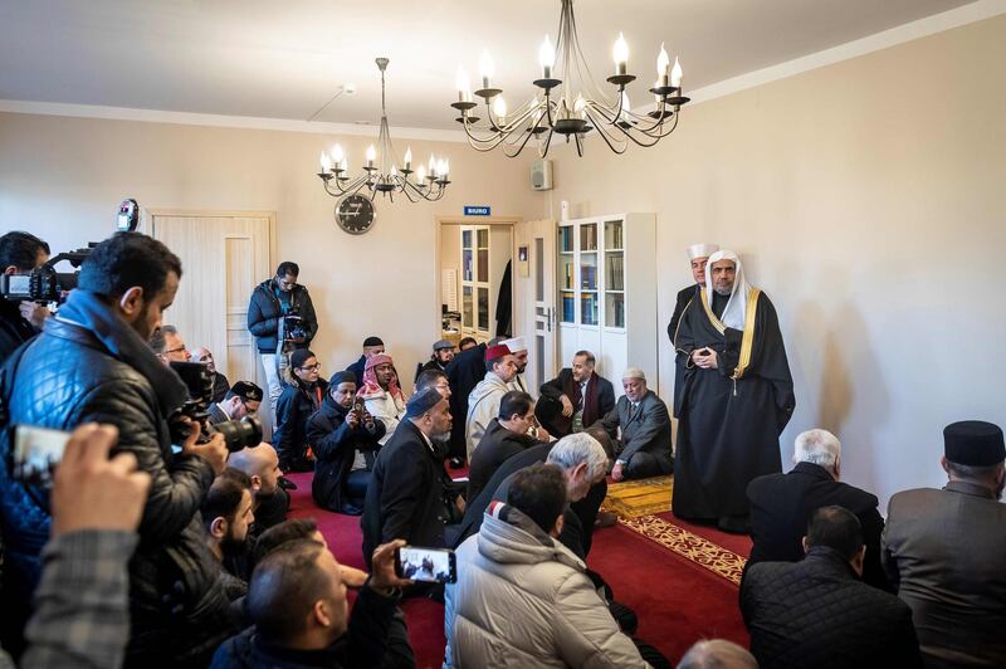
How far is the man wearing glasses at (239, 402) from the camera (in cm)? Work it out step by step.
Opposite edges: (210, 406), (260, 406)
True size ≈ 28.4 cm
Size in pixels = 260 - 210 = 50 px
Focal length ≈ 750 px
Distance = focal length · true size / size in pixels = 750 · 28.4 / 50 = 426.0 cm
